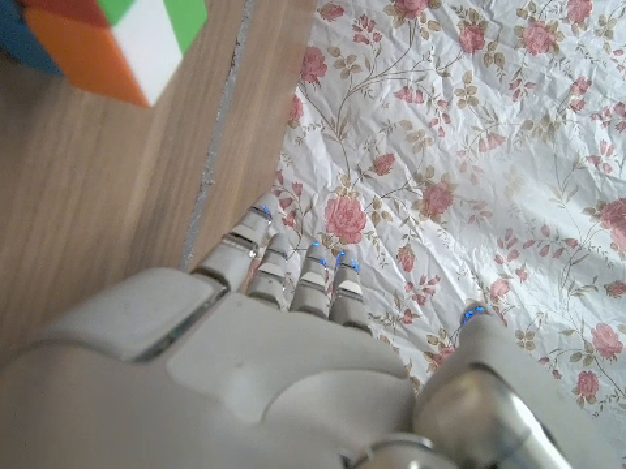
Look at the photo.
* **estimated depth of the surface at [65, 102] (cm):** 13
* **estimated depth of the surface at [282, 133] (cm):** 52
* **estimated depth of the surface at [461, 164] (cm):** 51
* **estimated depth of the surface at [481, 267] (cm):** 51
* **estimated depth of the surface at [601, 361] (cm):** 49
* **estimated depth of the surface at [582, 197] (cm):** 51
